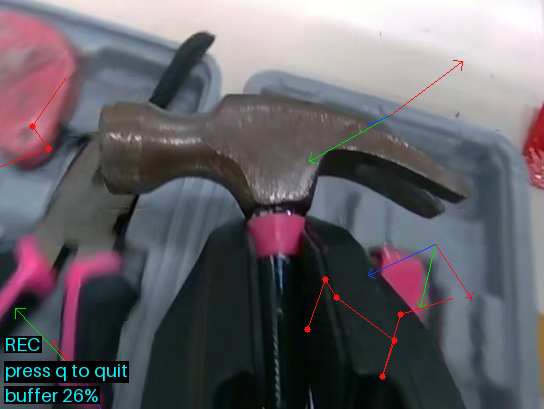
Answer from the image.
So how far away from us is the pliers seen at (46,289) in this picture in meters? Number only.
0.145

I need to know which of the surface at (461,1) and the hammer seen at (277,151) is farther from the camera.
surface at (461,1)

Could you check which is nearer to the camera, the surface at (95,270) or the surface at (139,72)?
surface at (95,270)

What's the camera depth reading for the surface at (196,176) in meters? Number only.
0.101

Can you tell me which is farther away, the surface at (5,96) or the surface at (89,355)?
surface at (5,96)

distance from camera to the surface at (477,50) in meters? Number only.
0.255

